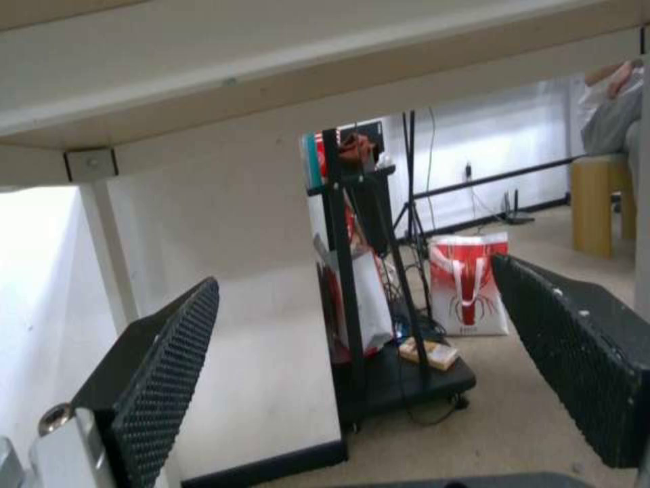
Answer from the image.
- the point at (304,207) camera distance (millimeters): 811
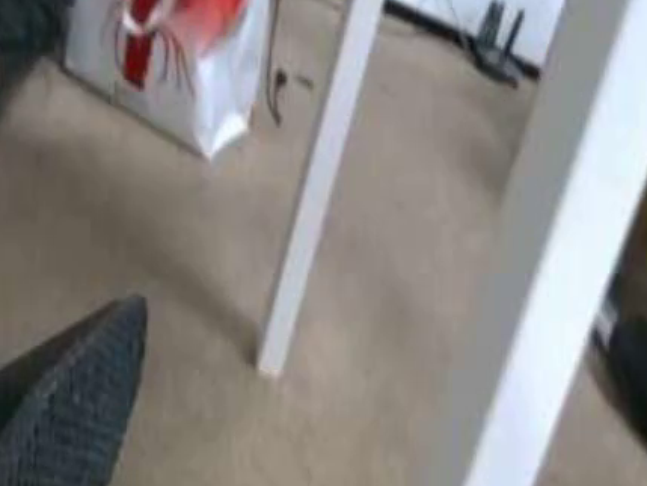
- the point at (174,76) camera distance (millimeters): 1244
